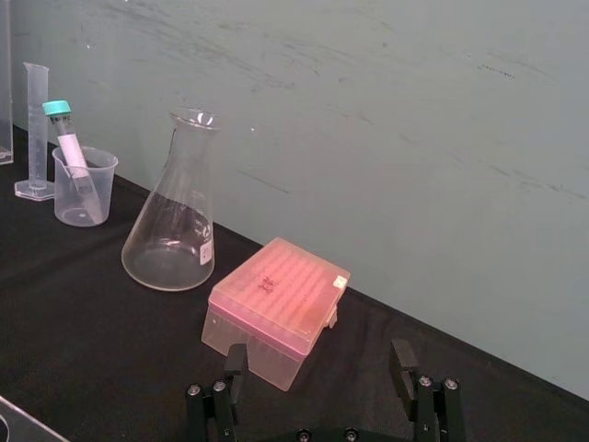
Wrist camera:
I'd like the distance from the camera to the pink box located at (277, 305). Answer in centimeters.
About 28 centimeters.
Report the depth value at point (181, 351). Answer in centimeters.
About 28 centimeters.
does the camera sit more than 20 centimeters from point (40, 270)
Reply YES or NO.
YES.
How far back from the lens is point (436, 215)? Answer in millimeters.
About 631 millimeters.
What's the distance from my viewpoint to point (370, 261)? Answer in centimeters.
About 70 centimeters.
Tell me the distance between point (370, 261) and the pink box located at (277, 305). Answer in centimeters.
About 45 centimeters.
